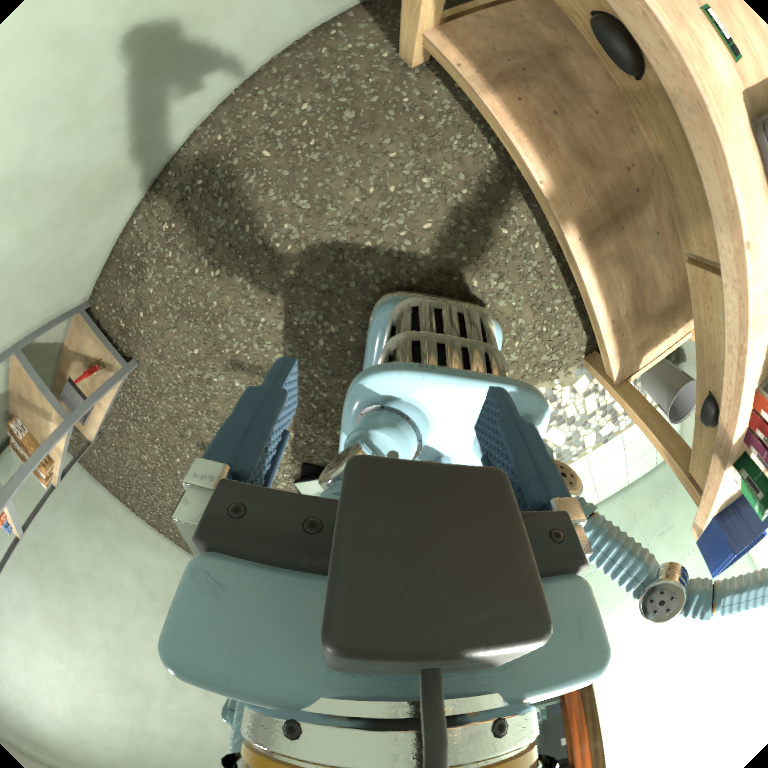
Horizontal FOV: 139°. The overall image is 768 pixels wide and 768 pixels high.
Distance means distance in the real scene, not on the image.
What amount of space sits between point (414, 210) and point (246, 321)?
0.73 metres

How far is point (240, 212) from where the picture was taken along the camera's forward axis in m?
0.92

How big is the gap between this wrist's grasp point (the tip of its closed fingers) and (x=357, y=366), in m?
1.07

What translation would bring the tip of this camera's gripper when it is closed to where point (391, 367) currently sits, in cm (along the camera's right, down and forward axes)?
(1.2, -4.0, 50.2)

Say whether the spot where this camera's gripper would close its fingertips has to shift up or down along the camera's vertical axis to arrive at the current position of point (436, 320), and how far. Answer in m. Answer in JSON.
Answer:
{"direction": "up", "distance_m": 0.190}

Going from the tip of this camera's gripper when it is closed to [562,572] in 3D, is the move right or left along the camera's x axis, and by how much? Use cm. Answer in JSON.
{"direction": "right", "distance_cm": 3.9}

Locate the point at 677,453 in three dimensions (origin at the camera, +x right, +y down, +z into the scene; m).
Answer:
(0.860, 0.204, 0.631)

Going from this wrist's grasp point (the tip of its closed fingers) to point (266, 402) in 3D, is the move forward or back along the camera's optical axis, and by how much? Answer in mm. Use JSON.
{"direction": "back", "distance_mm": 44}

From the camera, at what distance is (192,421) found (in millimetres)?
1405

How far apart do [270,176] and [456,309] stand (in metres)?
0.76

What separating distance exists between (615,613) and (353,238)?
2.29m

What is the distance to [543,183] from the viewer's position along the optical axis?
0.65 meters

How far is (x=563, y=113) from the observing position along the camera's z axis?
0.53 m

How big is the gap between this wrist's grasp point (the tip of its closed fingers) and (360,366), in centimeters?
107.4

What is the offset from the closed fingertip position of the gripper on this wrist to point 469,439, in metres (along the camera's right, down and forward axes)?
(0.199, 0.126, 0.567)

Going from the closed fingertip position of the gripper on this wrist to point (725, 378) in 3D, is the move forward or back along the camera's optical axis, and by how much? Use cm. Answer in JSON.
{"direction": "forward", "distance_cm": 11.1}

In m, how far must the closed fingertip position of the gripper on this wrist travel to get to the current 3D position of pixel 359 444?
0.41

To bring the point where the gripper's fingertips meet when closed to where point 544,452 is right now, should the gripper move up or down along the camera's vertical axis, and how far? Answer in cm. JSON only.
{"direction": "down", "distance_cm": 2.1}

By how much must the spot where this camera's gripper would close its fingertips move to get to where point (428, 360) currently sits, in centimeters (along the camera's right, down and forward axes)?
(10.6, -6.4, 61.9)

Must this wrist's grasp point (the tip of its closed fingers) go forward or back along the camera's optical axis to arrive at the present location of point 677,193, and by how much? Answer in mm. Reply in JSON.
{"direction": "forward", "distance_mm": 84}
